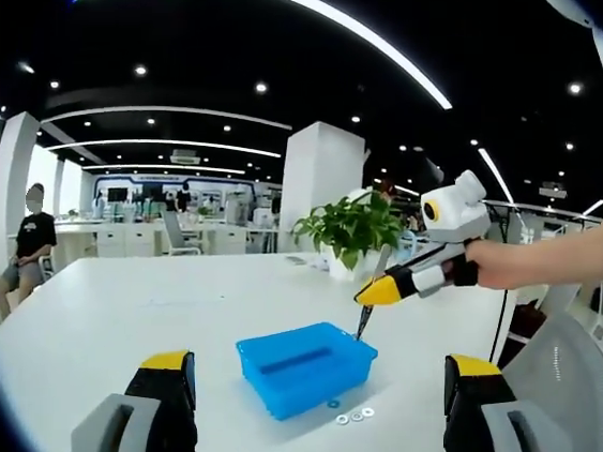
the spot at 201,201 z distance from camera ... 5.14 meters
sensor-to-spot at 151,205 distance ... 4.49 meters
range the spot at 179,231 to the spot at 169,283 ... 1.64 meters
